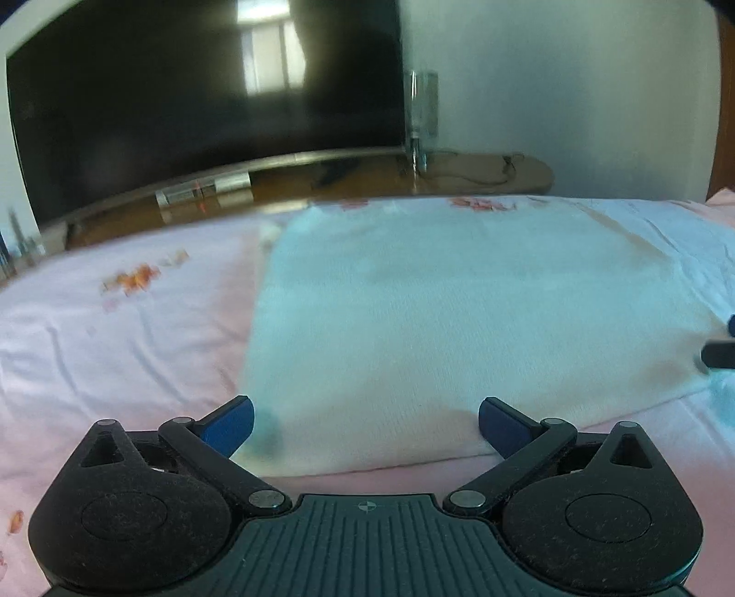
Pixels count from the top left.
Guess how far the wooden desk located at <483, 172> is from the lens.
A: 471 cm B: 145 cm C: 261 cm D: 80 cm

D

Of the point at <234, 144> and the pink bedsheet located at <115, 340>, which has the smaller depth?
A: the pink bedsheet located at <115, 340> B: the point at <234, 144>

A

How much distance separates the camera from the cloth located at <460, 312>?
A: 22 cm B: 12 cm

A

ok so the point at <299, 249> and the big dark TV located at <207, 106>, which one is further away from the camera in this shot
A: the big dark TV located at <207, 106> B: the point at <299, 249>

A

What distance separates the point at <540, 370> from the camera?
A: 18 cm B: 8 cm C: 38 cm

A

